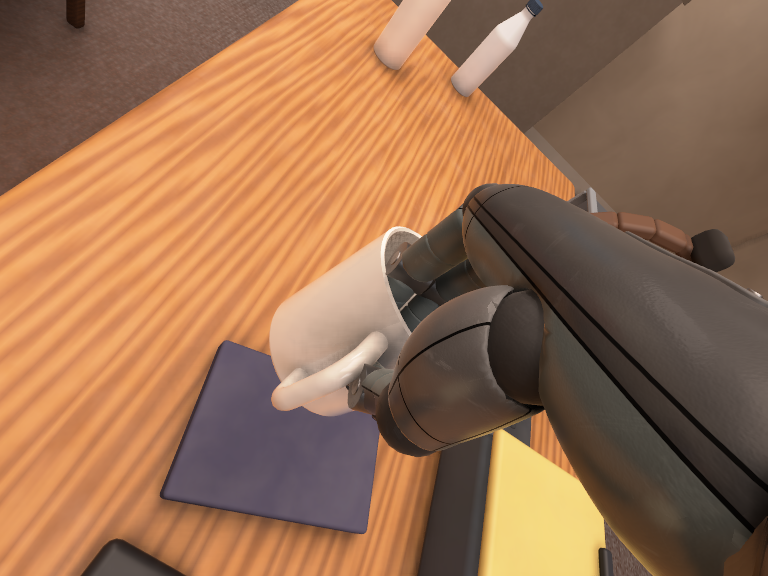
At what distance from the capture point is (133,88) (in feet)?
4.411

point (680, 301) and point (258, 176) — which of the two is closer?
point (680, 301)

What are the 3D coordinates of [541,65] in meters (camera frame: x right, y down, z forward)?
(0.884, -1.249, 2.220)

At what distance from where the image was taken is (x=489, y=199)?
124 mm

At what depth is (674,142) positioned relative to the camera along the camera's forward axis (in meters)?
2.890

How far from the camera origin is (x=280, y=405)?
18.1 cm

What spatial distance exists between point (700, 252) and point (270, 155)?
511 millimetres

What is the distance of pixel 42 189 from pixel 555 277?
42.8 centimetres

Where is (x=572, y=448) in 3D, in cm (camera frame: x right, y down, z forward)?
(3.3, 2.8, 6.9)

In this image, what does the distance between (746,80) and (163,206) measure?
3.519 meters

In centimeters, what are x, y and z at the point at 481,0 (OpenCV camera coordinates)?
(51.3, -151.2, 208.0)

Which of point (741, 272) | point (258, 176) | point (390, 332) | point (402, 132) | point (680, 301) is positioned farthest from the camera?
point (741, 272)

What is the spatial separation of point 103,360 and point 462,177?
649 mm

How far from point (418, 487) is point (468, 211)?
0.391 m

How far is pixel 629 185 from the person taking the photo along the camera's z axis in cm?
321.4

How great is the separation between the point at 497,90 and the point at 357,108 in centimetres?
206.8

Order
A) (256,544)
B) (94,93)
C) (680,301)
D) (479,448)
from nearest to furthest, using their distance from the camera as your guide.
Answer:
(680,301), (256,544), (479,448), (94,93)

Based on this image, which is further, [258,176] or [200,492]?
[258,176]

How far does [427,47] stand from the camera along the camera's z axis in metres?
0.920

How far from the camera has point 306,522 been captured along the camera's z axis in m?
0.336

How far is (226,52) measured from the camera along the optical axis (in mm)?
540

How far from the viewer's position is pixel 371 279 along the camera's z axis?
193 mm

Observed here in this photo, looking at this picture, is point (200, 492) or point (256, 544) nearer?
point (200, 492)
